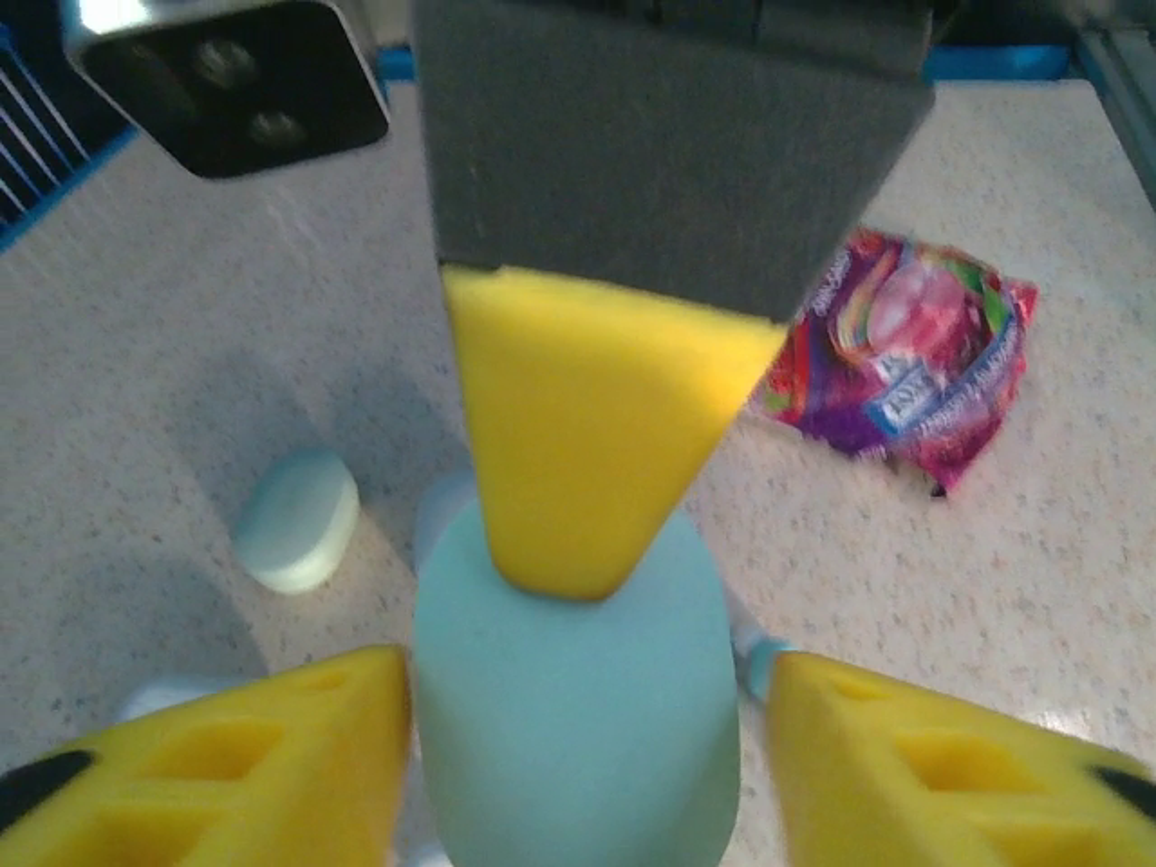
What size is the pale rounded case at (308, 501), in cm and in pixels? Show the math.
Physical size ~ 5.9 cm
Edges: (266, 587), (333, 453)
Size in the image = sqrt((333 - 266)**2 + (587 - 453)**2) = 150 px
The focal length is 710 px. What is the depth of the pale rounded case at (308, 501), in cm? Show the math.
Distance from the camera = focal length * physical size / size in the image = 710 * 5.9 / 150 = 27.9 cm
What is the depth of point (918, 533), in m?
0.270
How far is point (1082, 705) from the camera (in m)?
0.226
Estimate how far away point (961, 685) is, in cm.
23.3
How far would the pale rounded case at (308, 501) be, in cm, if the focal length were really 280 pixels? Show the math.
Distance from the camera = focal length * physical size / size in the image = 280 * 5.9 / 150 = 11.0 cm
